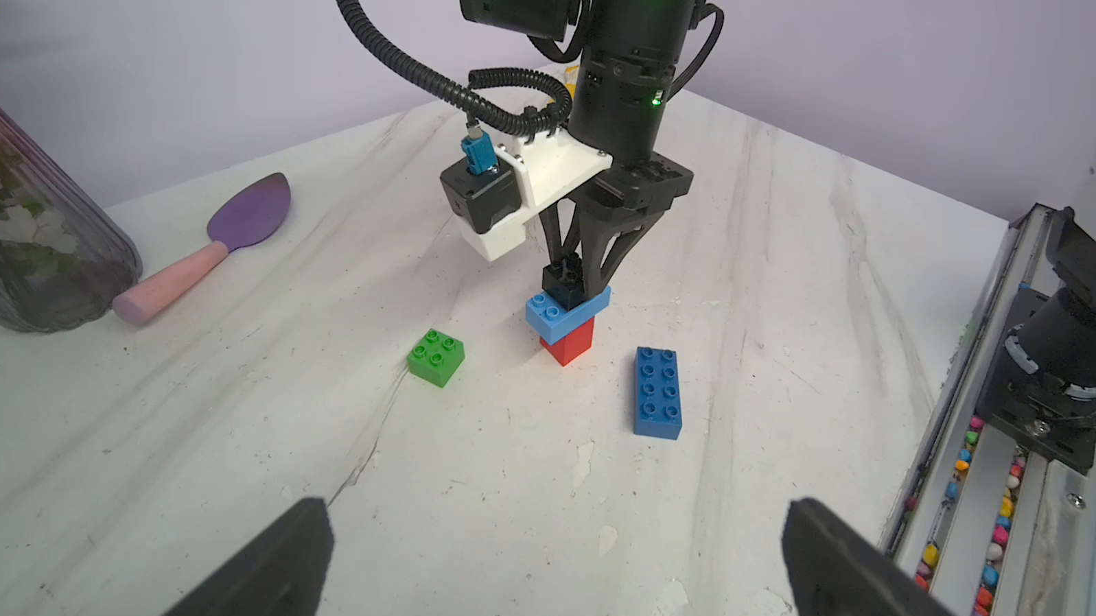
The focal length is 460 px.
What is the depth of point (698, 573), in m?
0.28
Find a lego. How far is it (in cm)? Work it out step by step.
Pixel: (659, 421)
Edge pixels: (658, 349), (658, 437)
Apparent size = 437 - 349 = 88 px
Real size ~ 6.7 cm
Depth = focal length * real size / apparent size = 460 * 6.7 / 88 = 35.0 cm
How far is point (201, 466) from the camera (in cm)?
31.0
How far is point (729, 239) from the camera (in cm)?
52.8
